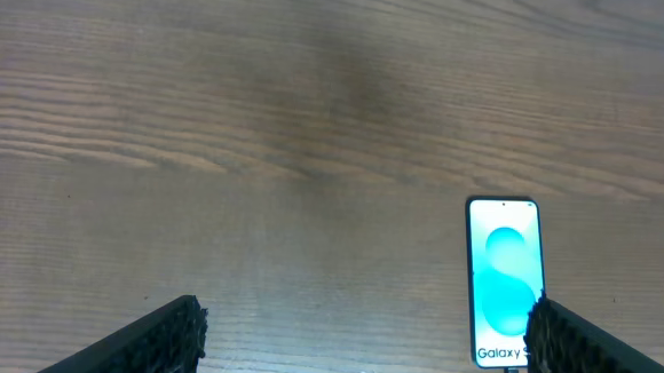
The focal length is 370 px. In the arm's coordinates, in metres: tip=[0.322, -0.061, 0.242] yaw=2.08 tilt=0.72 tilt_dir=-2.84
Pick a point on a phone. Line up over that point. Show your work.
Phone: pixel (502, 216)
Spot straight below the gripper: (318, 289)
Gap right in the image ≈ 0.178 m
Gap up in the image ≈ 0.070 m
Image right, in the arm's axes = (cos(yaw), sin(yaw)) = (cos(2.08), sin(2.08)) = (-0.487, 0.873)
Image up, in the arm's axes = (-sin(yaw), cos(yaw)) = (-0.873, -0.487)
Move = gap right × image right + gap up × image up = 0.178 × (-0.487, 0.873) + 0.070 × (-0.873, -0.487) = (-0.148, 0.121) m
Target = tip + move = (0.322, -0.061) + (-0.148, 0.121) = (0.174, 0.060) m
Length of the move = √((-0.148)² + 0.121²) = 0.191 m
Lined up before moving (within 0.02 m)? 0.191 ≥ 0.02, so no
